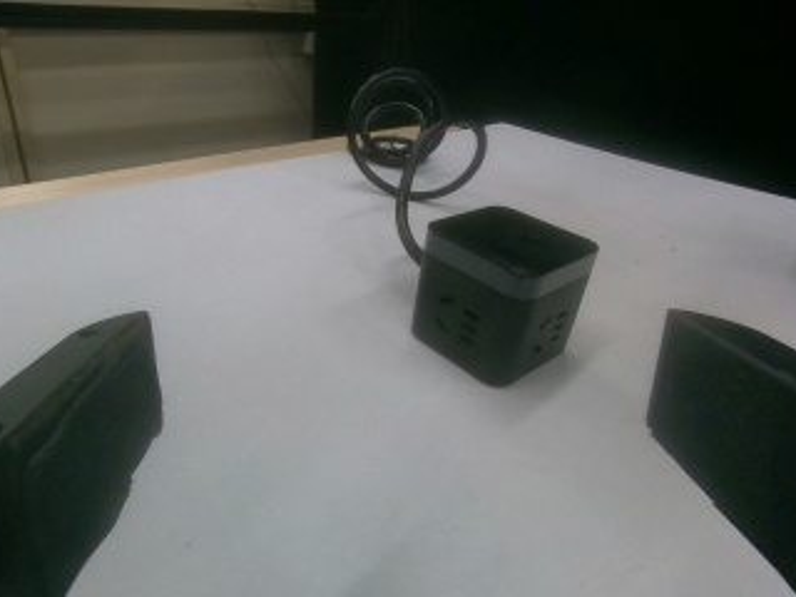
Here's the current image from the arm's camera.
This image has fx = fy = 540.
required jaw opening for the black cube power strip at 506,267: 73 mm.
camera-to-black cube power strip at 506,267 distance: 212 mm.
